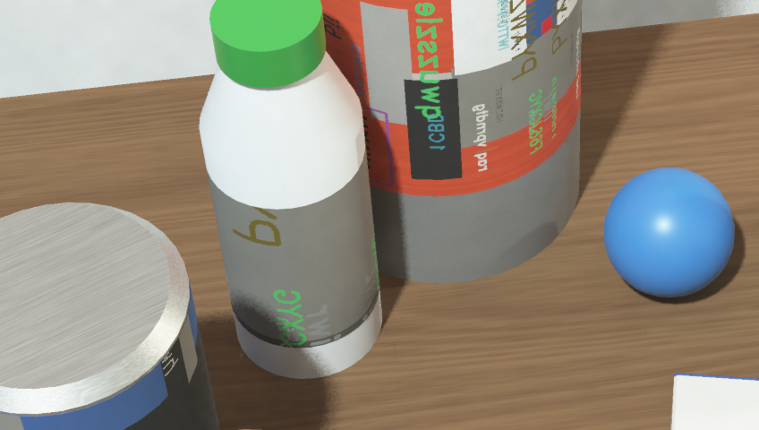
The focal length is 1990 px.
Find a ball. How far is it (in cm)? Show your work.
Pixel: (669, 232)
Edges: (604, 232), (734, 232)
Size in the image = 734 - 604 = 130 px
Physical size: about 3.9 cm
Distance from the camera = focal length * physical size / size in the image = 1990 * 3.9 / 130 = 59.7 cm
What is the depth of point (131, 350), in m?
0.459
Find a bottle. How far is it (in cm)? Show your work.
Pixel: (290, 190)
Edges: (211, 195), (368, 177)
Size in the image = sqrt((368 - 211)^2 + (195 - 177)^2) = 158 px
Physical size: about 4.5 cm
Distance from the camera = focal length * physical size / size in the image = 1990 * 4.5 / 158 = 56.7 cm
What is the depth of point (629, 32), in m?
0.701
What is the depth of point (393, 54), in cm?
55.8
